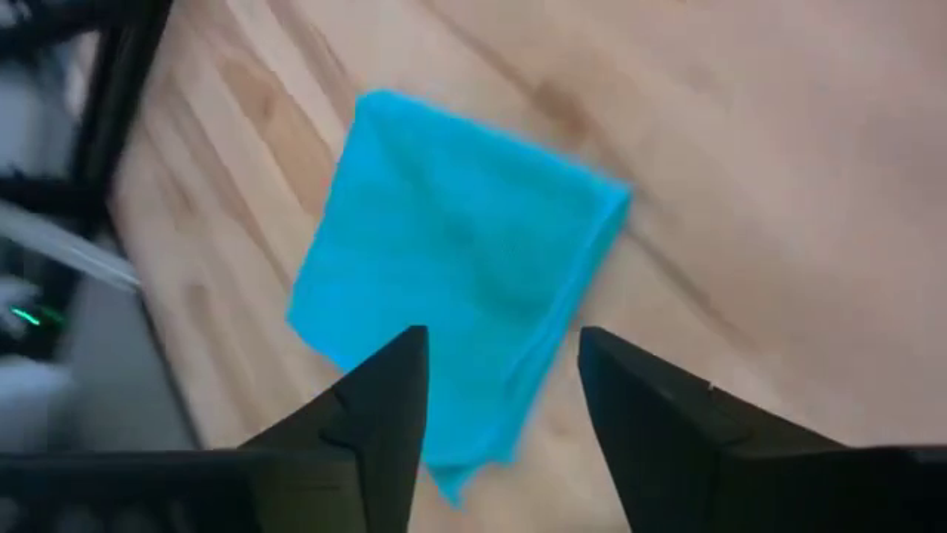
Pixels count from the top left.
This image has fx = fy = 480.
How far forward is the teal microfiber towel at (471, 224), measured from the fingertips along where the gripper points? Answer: 0.11 m
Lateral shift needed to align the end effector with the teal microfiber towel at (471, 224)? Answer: Left: 0.01 m
